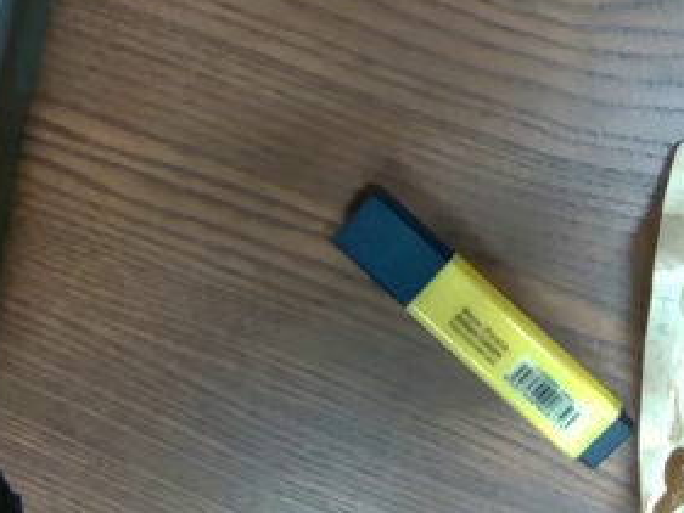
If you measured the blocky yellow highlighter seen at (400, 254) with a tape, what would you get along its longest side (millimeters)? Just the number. 114
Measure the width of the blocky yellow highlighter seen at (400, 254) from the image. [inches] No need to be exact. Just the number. 1
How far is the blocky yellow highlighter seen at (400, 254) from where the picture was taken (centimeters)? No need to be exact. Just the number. 25
